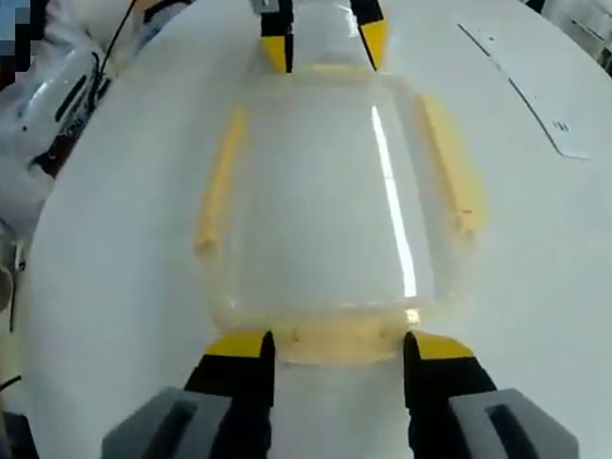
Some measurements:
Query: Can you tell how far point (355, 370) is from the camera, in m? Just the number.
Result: 0.121
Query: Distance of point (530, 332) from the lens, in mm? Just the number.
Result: 111
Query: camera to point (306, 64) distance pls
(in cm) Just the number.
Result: 23.6
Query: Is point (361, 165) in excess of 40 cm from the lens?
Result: no
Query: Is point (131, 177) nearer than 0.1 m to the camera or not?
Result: no
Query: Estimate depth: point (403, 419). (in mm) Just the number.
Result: 105
